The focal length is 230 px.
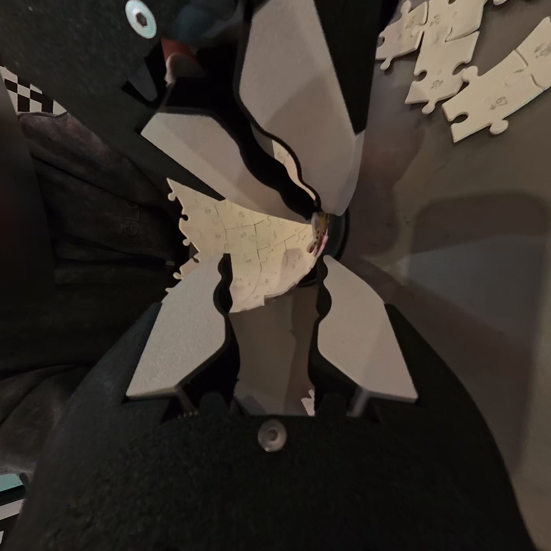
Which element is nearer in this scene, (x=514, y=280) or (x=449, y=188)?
(x=514, y=280)

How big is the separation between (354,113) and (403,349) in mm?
74

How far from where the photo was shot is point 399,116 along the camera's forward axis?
14.0cm

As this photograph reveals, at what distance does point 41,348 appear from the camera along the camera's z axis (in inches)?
12.09

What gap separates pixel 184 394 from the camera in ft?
0.20

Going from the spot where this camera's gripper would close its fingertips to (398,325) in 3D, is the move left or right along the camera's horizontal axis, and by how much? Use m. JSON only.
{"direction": "right", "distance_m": 0.044}

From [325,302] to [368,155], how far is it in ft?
0.38

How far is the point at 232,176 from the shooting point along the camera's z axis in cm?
9.3

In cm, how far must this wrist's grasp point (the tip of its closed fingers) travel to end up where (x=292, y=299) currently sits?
7.1

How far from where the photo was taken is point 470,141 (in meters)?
0.11

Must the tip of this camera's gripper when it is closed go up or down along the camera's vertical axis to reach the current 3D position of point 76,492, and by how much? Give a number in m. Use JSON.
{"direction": "down", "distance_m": 0.051}

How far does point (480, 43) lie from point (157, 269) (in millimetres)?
465

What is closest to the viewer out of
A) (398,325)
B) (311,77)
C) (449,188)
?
(311,77)

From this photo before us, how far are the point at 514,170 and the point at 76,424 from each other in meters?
0.17

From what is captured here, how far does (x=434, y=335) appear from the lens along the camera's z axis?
0.385ft

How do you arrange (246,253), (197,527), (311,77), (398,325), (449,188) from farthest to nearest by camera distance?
1. (246,253)
2. (449,188)
3. (398,325)
4. (311,77)
5. (197,527)

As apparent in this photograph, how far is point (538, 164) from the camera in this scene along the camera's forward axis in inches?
3.69

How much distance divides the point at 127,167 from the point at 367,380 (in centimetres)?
44.2

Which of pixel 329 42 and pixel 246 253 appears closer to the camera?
pixel 329 42

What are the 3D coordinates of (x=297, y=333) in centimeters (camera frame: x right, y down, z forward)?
(1.9, 4.9, 19.5)

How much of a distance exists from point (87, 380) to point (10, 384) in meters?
0.36

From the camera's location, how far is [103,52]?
0.06m

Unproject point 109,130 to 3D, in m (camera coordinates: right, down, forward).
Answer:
(-0.056, -0.049, 0.078)

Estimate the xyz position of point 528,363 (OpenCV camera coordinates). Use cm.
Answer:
(10.0, 3.5, 9.2)

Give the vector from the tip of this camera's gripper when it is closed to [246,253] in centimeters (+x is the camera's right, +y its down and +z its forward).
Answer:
(-2.4, -0.9, 5.4)

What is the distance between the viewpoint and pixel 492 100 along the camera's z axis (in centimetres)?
10.5

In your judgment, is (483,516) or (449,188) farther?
(449,188)
